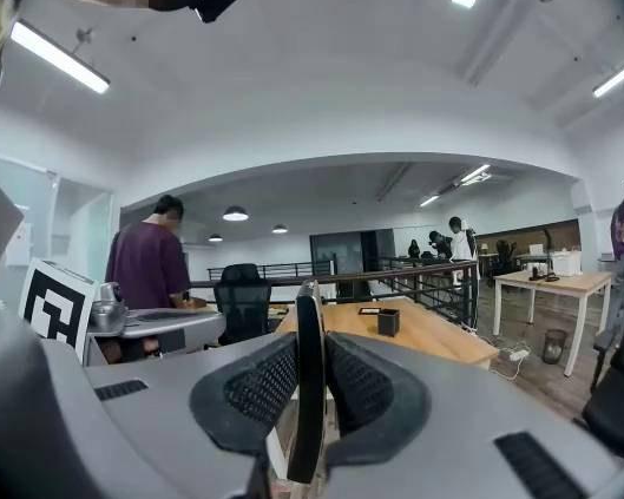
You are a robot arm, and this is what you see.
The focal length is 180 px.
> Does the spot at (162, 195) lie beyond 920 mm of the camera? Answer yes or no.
Yes.
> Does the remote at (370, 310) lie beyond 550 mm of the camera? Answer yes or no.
Yes.
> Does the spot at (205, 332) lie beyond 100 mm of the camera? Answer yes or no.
Yes.
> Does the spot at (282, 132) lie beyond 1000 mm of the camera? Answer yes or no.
Yes.
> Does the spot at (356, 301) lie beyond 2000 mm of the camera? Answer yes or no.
No.
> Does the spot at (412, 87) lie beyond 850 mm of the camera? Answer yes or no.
Yes.
